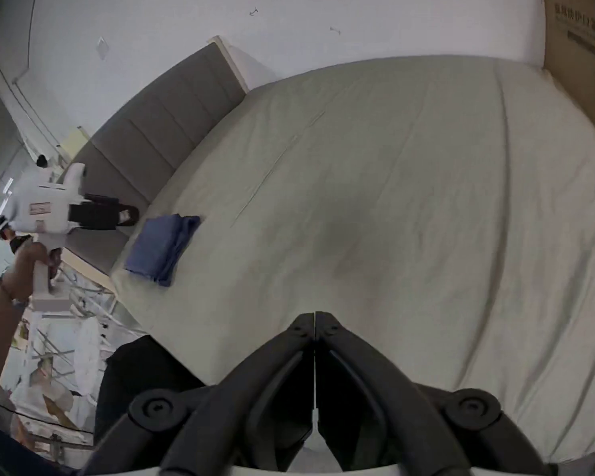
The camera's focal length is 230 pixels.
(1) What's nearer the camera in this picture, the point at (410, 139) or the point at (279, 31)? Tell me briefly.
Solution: Closer: the point at (410, 139)
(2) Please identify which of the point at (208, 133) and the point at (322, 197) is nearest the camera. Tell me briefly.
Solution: The point at (322, 197), by the look of it.
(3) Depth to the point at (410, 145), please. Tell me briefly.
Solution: 413 millimetres or so.
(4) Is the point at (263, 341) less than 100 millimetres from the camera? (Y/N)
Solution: N
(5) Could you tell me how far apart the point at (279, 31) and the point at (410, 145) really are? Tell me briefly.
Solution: Approximately 896 millimetres.
